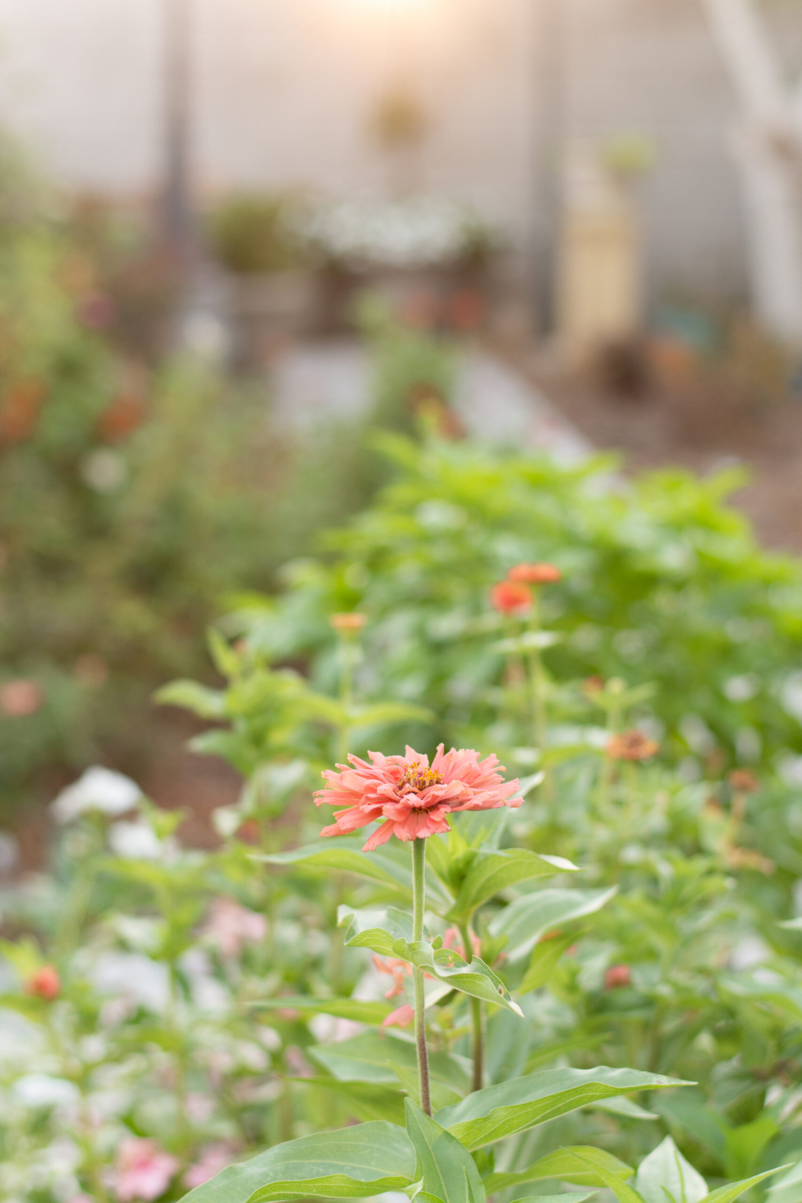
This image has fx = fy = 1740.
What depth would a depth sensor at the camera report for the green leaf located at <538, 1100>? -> Around 0.692 meters
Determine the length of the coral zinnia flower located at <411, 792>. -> Around 0.079 meters
